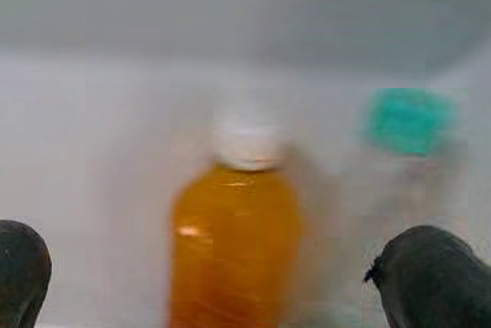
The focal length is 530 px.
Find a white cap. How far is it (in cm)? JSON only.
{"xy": [248, 140], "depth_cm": 19.6}
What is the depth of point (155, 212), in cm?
25.6
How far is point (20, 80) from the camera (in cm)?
22.6
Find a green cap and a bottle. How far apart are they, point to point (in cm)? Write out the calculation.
Green cap: at (411, 118), depth ≈ 18.6 cm
Bottle: at (237, 216), depth ≈ 20.5 cm
Difference in the image plane ≈ 6.9 cm
Depth difference = 20.5 - 18.6 = 1.9 cm
Distance = √(difference in the image plane² + depth difference²) = √(6.9² + 1.9²) = 7.2 cm
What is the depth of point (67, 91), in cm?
22.6
